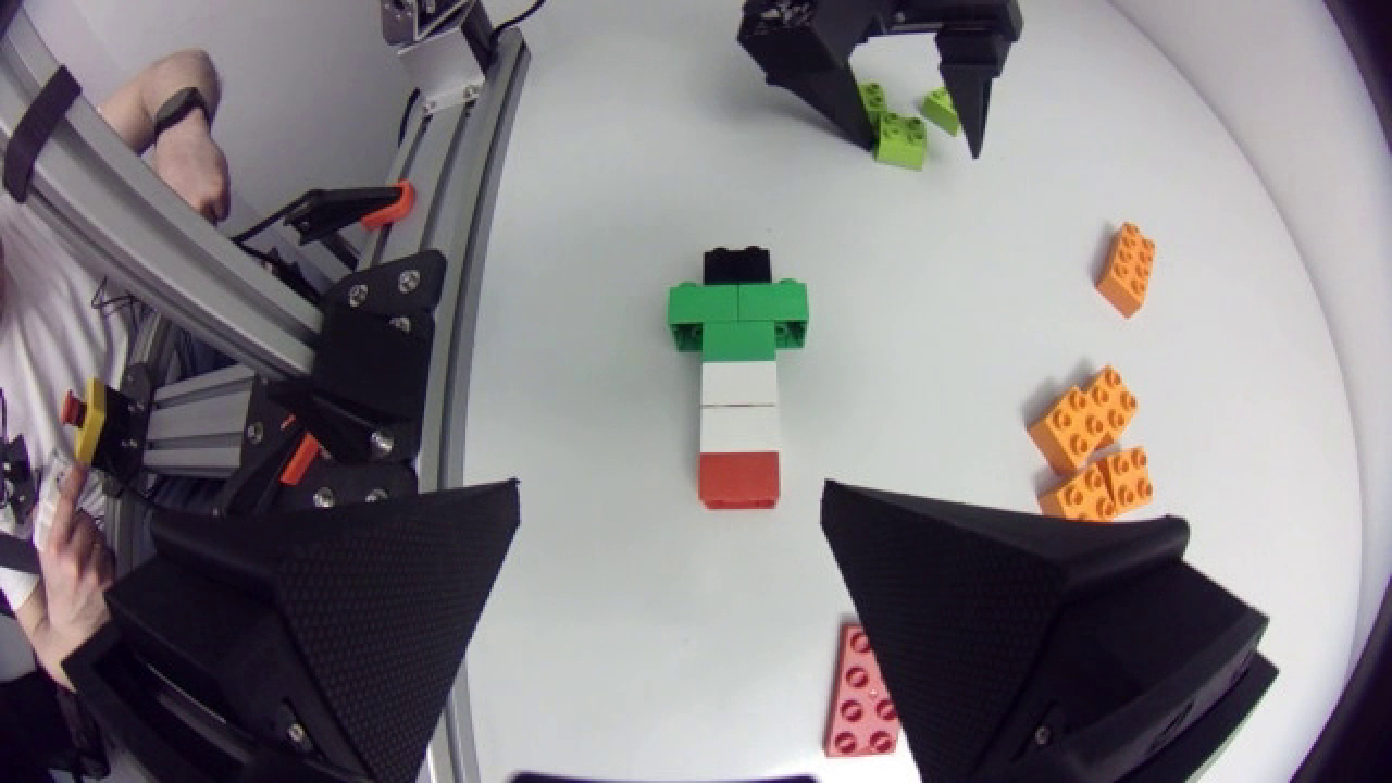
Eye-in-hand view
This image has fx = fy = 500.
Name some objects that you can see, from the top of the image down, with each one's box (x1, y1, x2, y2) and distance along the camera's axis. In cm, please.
1. lime green toy brick: [859, 83, 887, 128]; 27.4 cm
2. lime green toy brick: [920, 87, 961, 137]; 27.7 cm
3. lime green toy brick: [874, 113, 927, 170]; 26.2 cm
4. stacked toy brick figure: [668, 248, 809, 509]; 21.5 cm
5. lime green toy brick: [739, 278, 809, 348]; 21.5 cm
6. lime green toy brick: [668, 283, 739, 352]; 22.1 cm
7. lime green toy brick: [700, 322, 776, 361]; 21.3 cm
8. orange toy brick: [1029, 387, 1107, 476]; 18.1 cm
9. red toy brick: [698, 452, 781, 509]; 18.9 cm
10. orange toy brick: [1040, 463, 1118, 522]; 16.6 cm
11. orange toy brick: [824, 624, 900, 757]; 15.8 cm

